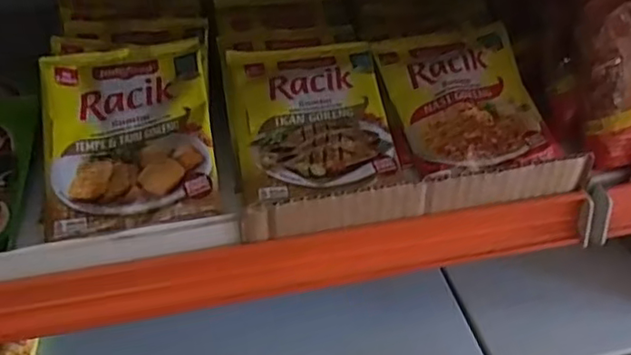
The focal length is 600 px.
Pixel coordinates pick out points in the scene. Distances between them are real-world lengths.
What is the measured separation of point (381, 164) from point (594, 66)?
150mm

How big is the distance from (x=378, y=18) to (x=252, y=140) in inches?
6.73

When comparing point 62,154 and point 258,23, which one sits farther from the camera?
point 258,23

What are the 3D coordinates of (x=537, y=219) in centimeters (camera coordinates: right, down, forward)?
(14.0, 2.7, 37.7)

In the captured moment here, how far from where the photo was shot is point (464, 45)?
1.416 ft

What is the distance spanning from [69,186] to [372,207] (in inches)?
6.89

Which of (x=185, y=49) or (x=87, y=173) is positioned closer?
(x=87, y=173)

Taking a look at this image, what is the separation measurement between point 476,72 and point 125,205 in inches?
9.84

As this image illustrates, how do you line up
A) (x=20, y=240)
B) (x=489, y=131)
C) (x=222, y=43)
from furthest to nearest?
(x=222, y=43), (x=489, y=131), (x=20, y=240)

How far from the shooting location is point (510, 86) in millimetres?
421

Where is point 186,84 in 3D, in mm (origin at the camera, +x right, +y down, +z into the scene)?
(-83, -60, 386)

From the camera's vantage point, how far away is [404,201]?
0.350 metres

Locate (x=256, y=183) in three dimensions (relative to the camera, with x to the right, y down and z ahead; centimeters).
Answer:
(-3.6, 0.4, 36.4)

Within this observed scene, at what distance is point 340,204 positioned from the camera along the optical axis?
13.33 inches

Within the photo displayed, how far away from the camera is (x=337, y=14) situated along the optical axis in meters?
0.475

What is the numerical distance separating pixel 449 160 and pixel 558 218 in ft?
0.259

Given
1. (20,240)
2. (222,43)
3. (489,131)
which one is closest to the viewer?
(20,240)

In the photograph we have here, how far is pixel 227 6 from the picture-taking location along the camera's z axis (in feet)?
1.545

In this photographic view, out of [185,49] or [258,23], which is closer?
[185,49]

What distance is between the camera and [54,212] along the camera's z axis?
0.337m

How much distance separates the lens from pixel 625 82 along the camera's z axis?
0.378m

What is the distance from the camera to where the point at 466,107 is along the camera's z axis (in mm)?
397

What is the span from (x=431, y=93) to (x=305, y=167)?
0.344 feet
